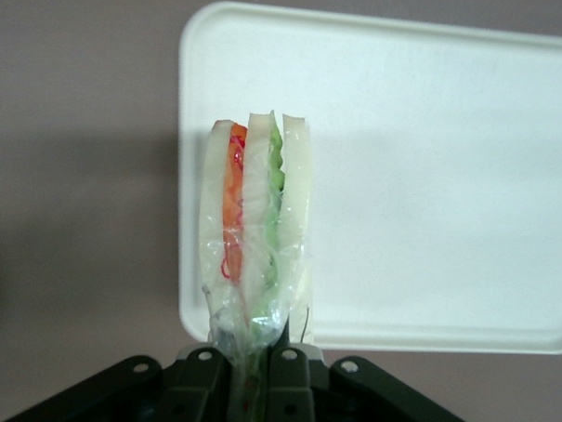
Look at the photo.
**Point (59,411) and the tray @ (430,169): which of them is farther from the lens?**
tray @ (430,169)

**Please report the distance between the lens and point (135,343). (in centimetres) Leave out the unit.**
32.1

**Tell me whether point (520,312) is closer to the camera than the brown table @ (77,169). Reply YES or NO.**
NO

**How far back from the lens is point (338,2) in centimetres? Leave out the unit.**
25.6

